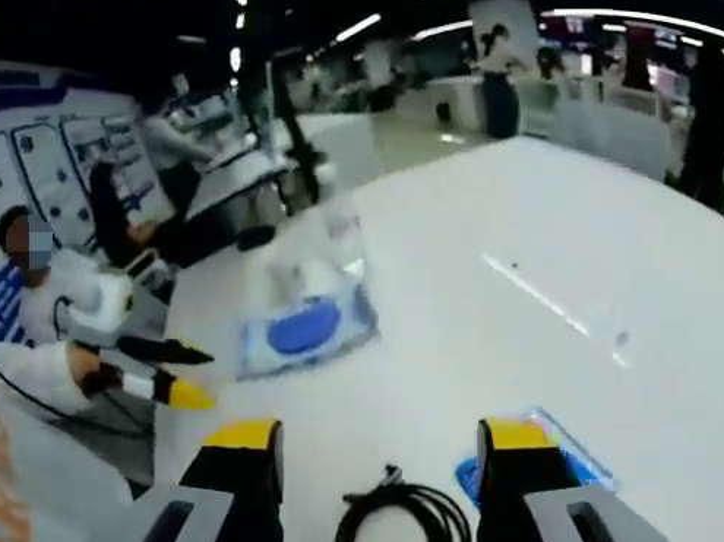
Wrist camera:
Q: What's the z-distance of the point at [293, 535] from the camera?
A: 8.2in
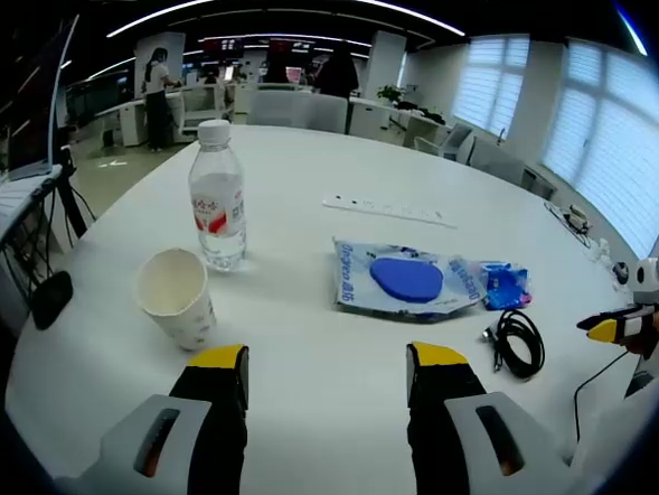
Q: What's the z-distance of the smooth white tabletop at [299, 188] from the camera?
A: 18.6in
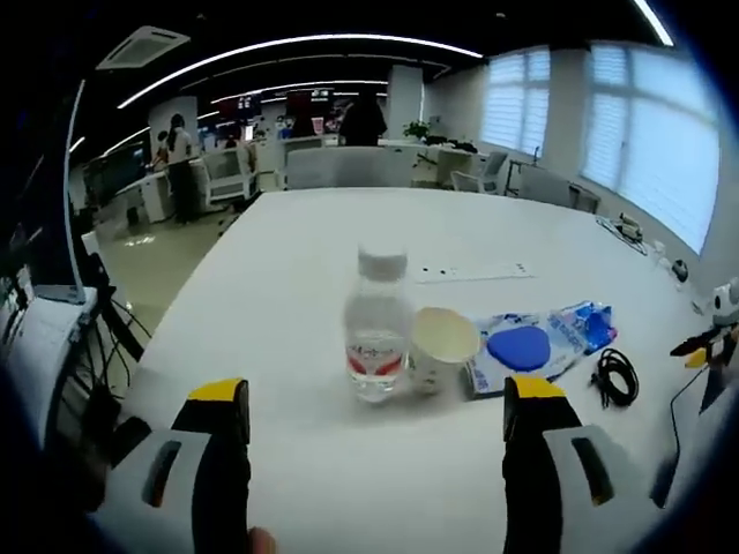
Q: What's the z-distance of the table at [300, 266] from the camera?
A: 17.6in
